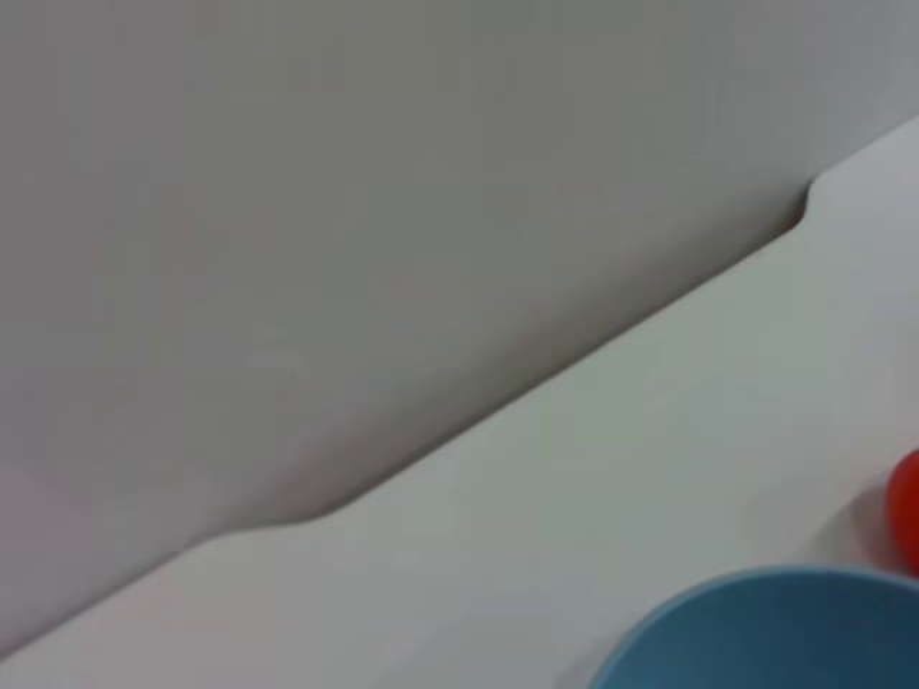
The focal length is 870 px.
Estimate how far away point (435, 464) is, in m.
0.39
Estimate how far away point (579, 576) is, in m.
0.34
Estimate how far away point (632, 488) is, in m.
0.37
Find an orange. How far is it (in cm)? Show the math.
Position in the image: (908, 511)
Edges: (901, 460), (901, 561)
Apparent size = 561 - 460 = 101 px
True size ~ 3.9 cm
Depth = focal length * true size / apparent size = 870 * 3.9 / 101 = 33.6 cm
